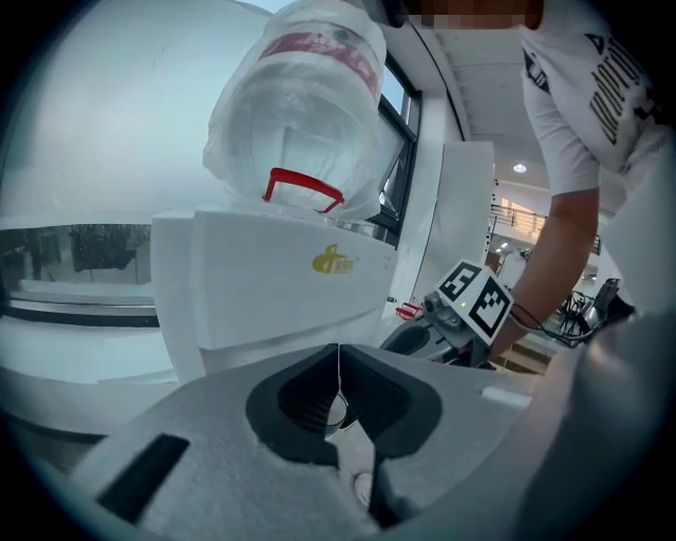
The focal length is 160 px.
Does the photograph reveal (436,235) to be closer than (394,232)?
Yes

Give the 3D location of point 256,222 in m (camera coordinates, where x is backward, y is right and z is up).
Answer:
(-0.099, -0.055, 0.030)

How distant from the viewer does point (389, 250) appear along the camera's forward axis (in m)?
0.230

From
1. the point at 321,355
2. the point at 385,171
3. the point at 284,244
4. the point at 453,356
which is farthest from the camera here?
the point at 385,171

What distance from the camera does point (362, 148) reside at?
0.211m

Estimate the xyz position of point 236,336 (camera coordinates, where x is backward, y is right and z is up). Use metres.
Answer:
(-0.108, -0.080, -0.055)

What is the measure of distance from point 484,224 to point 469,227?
110 mm

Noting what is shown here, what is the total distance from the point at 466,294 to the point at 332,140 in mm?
243

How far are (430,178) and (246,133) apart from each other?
1.465 m

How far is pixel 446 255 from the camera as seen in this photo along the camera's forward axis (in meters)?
1.074

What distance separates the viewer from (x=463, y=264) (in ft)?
0.587

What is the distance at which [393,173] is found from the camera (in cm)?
132.3

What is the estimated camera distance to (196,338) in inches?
3.50

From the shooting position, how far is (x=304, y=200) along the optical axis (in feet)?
0.659

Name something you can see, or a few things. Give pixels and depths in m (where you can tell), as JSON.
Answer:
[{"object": "white dispenser", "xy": [276, 276], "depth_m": 0.120}, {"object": "bagged bottle", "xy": [301, 107]}]

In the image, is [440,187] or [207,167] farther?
[440,187]

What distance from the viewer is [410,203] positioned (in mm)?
1274

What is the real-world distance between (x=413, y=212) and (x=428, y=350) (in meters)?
1.347
